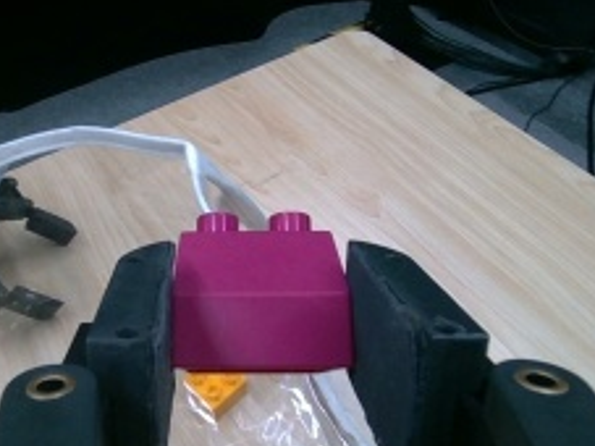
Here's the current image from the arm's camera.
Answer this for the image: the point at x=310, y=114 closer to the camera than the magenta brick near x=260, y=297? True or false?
false
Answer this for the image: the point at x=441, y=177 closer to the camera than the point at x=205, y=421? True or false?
false
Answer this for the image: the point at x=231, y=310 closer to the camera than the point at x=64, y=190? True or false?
true
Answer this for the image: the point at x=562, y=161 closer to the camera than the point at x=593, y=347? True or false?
false
